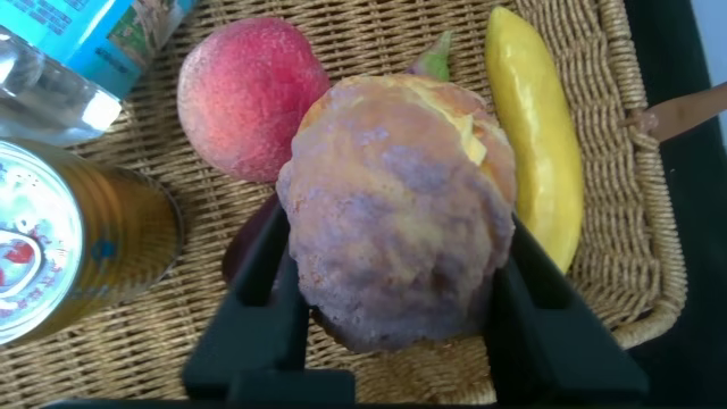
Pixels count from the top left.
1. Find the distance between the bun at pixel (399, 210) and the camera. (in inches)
The camera is 3.3 inches from the bun at pixel (399, 210).
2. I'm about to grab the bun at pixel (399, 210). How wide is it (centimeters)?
Around 6.5 centimeters across.
